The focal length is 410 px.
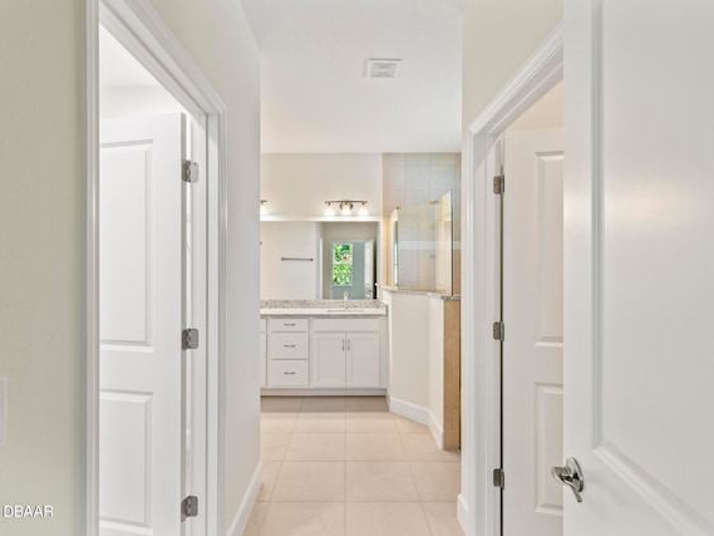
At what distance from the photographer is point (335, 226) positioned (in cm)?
472

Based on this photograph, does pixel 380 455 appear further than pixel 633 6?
Yes

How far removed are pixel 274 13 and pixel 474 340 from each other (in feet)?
6.53

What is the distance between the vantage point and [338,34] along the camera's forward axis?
7.73ft

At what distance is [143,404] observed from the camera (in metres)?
1.74

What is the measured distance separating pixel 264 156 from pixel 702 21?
4.46 metres

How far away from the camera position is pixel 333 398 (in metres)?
4.15

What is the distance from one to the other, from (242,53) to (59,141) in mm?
1621

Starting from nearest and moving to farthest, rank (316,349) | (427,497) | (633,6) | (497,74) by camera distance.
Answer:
1. (633,6)
2. (497,74)
3. (427,497)
4. (316,349)

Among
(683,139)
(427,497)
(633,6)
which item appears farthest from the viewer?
(427,497)

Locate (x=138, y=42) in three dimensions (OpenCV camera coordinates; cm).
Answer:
(-61, -63, 113)

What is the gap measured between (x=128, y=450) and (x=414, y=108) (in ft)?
10.1

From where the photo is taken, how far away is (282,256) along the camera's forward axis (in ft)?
15.4

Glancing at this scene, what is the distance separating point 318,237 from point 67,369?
3966 mm

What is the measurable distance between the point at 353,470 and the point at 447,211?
2.28 m

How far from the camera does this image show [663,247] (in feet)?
1.97

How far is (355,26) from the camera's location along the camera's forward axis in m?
2.29

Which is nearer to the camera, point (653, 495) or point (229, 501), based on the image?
point (653, 495)

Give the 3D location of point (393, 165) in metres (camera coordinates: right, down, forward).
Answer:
(0.42, -1.18, 4.68)

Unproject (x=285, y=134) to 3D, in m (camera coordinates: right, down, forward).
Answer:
(-0.70, -1.31, 3.99)

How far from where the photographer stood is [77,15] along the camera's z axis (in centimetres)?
80

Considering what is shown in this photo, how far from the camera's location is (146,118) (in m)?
1.76

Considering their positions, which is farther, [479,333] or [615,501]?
[479,333]
